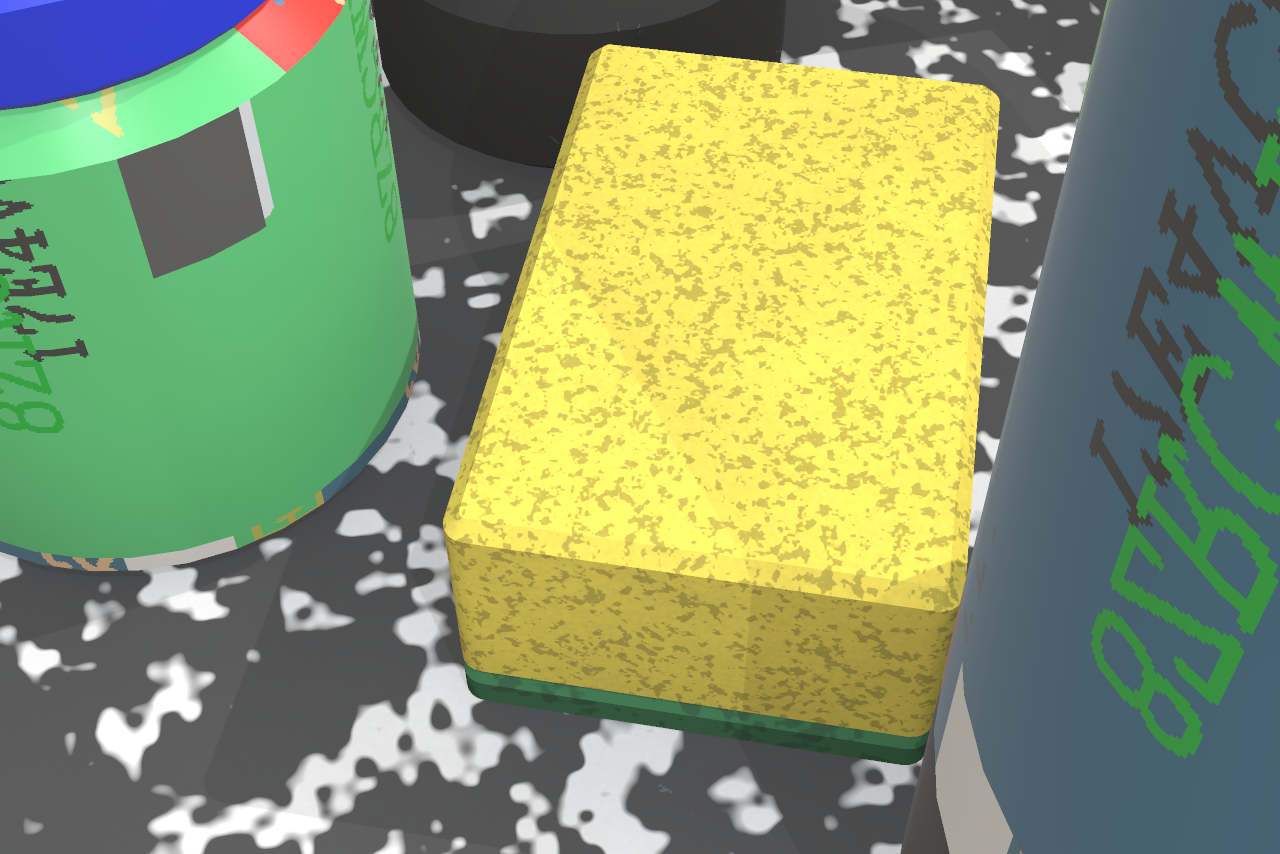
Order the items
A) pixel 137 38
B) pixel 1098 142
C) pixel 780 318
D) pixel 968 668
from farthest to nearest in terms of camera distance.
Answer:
pixel 780 318, pixel 137 38, pixel 968 668, pixel 1098 142

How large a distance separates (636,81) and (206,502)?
8.5cm

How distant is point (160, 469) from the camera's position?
0.217m

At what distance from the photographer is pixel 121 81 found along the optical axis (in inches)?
7.05

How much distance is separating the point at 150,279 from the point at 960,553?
0.316 feet

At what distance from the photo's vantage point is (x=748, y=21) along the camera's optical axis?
0.280 meters

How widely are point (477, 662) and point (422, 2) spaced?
0.366 feet

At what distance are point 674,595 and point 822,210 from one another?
0.061m

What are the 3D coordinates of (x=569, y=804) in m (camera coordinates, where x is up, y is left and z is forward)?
(-0.047, 0.009, 0.215)

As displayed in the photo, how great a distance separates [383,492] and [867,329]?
0.075 meters

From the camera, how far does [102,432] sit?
0.210 m

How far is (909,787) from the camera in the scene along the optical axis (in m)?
0.216

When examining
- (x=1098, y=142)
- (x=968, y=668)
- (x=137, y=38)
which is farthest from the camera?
(x=137, y=38)

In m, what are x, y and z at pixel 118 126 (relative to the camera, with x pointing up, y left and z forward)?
(0.031, 0.055, 0.180)

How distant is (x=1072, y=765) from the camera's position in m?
0.132

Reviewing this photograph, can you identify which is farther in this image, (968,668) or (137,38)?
(137,38)

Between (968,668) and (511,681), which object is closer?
(968,668)

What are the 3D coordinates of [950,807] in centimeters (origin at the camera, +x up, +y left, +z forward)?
(-3.7, -3.0, 16.5)

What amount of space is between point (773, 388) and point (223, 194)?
68 mm

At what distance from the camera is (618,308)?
0.218 meters

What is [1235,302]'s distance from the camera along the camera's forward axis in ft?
0.309

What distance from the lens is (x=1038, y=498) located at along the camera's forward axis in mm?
128
